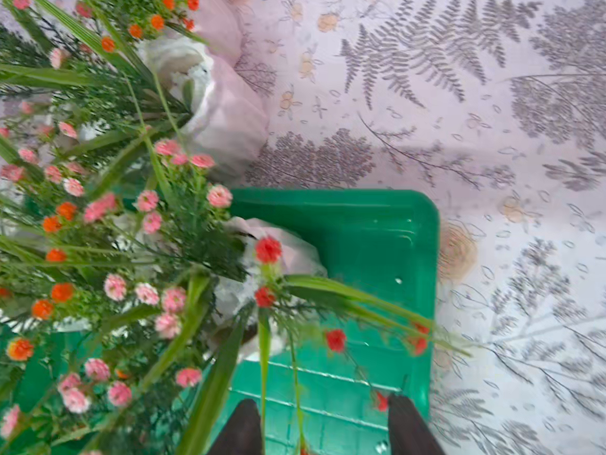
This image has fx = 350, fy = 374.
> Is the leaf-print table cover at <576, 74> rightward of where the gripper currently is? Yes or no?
yes
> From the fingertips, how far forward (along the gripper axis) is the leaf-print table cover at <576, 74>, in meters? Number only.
0.210
